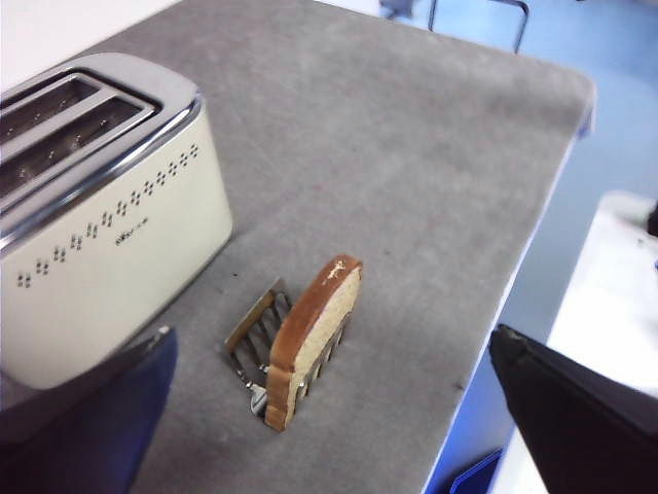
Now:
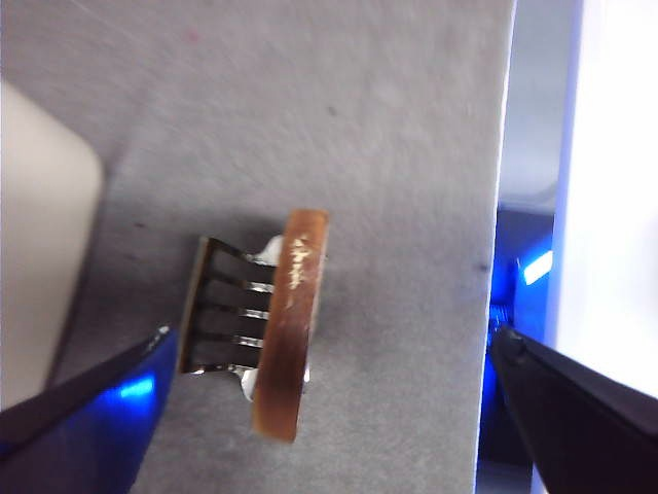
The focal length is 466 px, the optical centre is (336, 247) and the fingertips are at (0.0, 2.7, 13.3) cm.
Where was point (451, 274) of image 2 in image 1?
[433, 382]
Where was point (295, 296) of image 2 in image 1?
[320, 290]
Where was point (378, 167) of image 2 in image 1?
[405, 295]
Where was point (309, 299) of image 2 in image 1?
[326, 297]
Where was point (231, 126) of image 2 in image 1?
[319, 240]
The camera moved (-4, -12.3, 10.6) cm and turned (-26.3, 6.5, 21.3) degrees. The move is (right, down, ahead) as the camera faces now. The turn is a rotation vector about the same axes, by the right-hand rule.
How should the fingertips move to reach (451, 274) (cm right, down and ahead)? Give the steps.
Same point in image 1: (433, 382)
Lens distortion: small
Without the rotation = (433, 382) rotated by (26.3, -6.5, -21.3) degrees = (380, 134)
Disparity in y = 134 - 274 = -140 px
Pixels from centre = 134 - 247 = -113 px
Depth = (focal length × move down - pixels from centre × move ahead) / disparity = (466 × (-12.3) - (-113) × 10.6) / (-140) = (-5731.8 - (-1197.8)) / (-140) = -4534 / (-140) = 32.4 cm
Right of the camera = (x - centre x) × depth / focal length = (451 - 336) × 32.4 / 466 = 8.0 cm
Down from the camera = (y - centre y) × depth / focal length = (274 - 247) × 32.4 / 466 = 1.9 cm
Offset = (right, down, depth) - fingertips = (8.0, 1.9, 32.4) - (0.0, 2.7, 13.3) = (8.0, -0.8, 19.1) cm
Between the fingers? no
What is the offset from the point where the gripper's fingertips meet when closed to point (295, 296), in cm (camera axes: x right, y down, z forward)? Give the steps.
Same point in image 1: (320, 290)
Lens distortion: small
Without the rotation = (320, 290) rotated by (26.3, -6.5, -21.3) degrees = (240, 86)
Disparity in y = 86 - 296 = -210 px
Pixels from centre = 86 - 247 = -161 px
Depth = (focal length × move down - pixels from centre × move ahead) / disparity = (466 × (-12.3) - (-161) × 10.6) / (-210) = (-5731.8 - (-1706.6)) / (-210) = -4025.2 / (-210) = 19.2 cm
Right of the camera = (x - centre x) × depth / focal length = (295 - 336) × 19.2 / 466 = -1.7 cm
Down from the camera = (y - centre y) × depth / focal length = (296 - 247) × 19.2 / 466 = 2.0 cm
Offset = (right, down, depth) - fingertips = (-1.7, 2.0, 19.2) - (0.0, 2.7, 13.3) = (-1.7, -0.7, 5.9) cm
Between the fingers? no
